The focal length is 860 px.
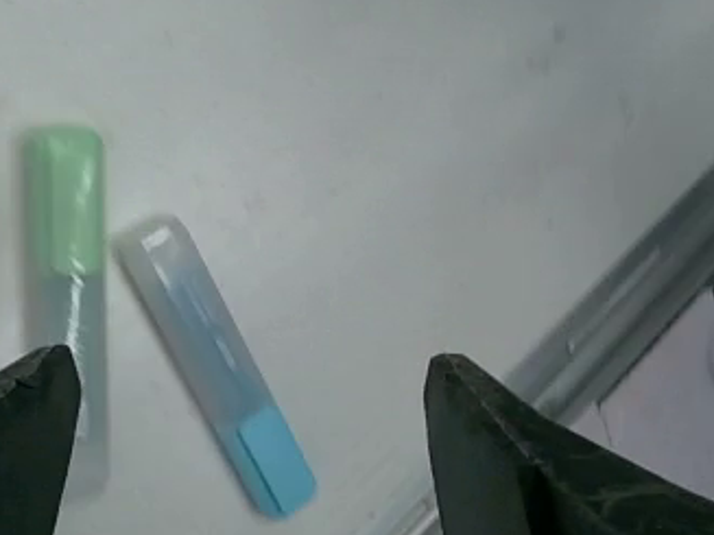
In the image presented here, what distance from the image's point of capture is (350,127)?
32.4cm

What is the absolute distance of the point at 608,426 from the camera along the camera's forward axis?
414 millimetres

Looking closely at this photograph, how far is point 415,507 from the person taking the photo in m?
0.36

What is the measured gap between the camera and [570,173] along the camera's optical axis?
38.9 centimetres

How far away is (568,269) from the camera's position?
1.292ft

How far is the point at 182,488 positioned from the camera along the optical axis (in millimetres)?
300

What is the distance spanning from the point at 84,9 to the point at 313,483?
0.597ft

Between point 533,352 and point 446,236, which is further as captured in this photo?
point 533,352

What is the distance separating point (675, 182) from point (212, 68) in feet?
0.80

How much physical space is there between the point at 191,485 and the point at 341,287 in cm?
9.2

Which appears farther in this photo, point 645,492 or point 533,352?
point 533,352

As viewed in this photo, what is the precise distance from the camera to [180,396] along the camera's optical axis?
0.30 metres

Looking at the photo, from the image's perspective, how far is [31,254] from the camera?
264 mm

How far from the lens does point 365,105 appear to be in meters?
0.33

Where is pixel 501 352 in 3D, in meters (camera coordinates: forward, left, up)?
(0.377, -0.061, -0.037)

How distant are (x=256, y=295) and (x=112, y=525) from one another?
0.09 m

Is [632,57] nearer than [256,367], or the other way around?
[256,367]

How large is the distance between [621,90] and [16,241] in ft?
0.91

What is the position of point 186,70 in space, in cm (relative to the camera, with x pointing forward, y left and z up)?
(28.7, 5.8, 6.6)

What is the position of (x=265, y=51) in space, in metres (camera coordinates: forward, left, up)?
(0.302, 0.033, 0.076)

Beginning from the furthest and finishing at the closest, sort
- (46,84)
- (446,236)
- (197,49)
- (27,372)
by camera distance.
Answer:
1. (446,236)
2. (197,49)
3. (46,84)
4. (27,372)

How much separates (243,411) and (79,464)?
58 mm

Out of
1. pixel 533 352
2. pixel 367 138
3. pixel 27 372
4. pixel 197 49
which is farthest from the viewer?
pixel 533 352
